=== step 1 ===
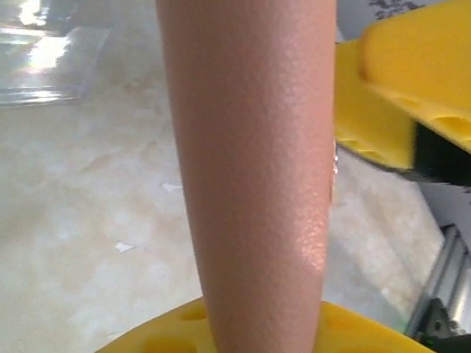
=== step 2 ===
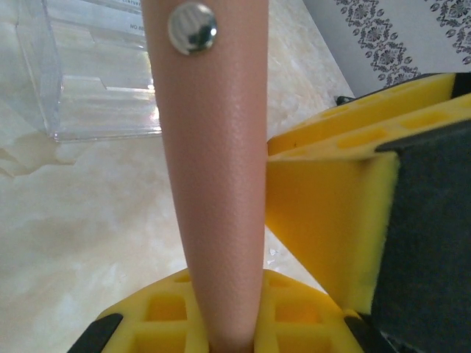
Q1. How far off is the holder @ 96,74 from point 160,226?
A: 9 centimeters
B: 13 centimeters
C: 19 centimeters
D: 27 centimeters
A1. B

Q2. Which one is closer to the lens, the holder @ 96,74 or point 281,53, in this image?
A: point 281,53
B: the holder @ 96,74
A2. B

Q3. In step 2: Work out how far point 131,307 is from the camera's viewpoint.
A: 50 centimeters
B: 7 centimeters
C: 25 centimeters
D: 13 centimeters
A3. B

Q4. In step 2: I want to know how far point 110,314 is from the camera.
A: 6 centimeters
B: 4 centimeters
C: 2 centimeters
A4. A

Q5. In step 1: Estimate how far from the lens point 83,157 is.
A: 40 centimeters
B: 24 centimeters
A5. B

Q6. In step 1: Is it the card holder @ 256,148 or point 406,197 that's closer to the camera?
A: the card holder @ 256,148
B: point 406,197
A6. A

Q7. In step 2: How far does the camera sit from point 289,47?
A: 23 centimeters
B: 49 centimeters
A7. B

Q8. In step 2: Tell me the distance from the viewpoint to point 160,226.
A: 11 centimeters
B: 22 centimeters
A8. B

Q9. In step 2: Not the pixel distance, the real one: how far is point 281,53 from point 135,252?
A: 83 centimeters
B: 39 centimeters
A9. B

